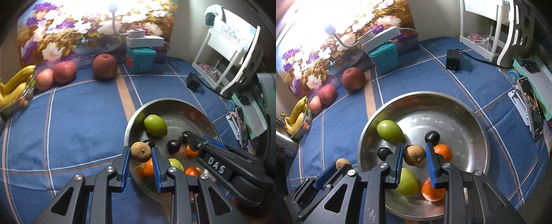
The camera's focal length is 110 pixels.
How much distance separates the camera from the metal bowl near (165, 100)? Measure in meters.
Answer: In this image, the depth of the metal bowl near (165, 100) is roughly 0.242 metres.
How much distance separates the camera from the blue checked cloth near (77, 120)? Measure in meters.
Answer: In this image, the depth of the blue checked cloth near (77, 120) is roughly 0.207 metres.
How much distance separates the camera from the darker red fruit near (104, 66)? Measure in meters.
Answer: In this image, the depth of the darker red fruit near (104, 66) is roughly 0.246 metres.
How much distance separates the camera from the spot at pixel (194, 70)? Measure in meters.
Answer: In this image, the depth of the spot at pixel (194, 70) is roughly 0.460 metres.
